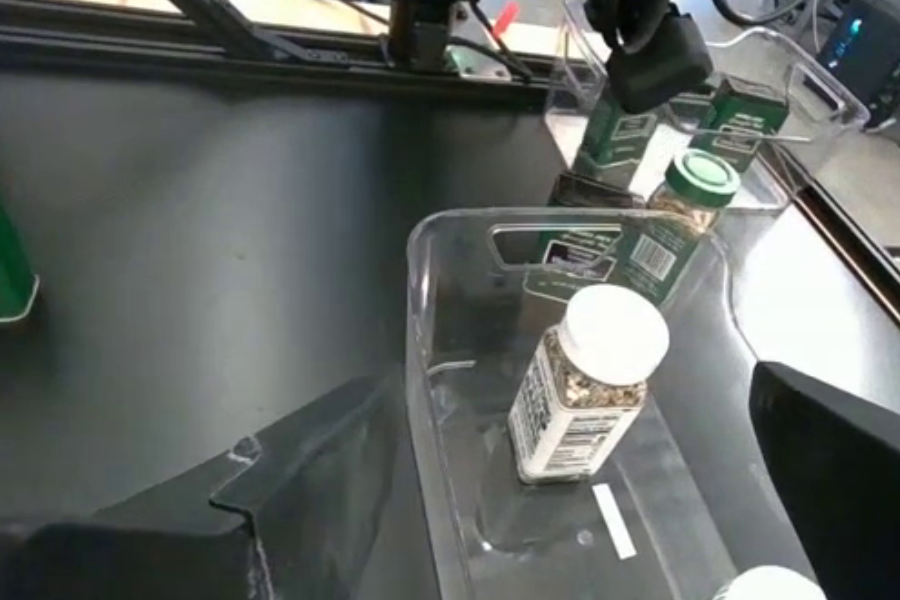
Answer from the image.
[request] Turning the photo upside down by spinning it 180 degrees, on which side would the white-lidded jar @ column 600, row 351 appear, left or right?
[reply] left
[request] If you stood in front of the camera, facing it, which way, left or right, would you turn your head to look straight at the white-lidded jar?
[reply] left
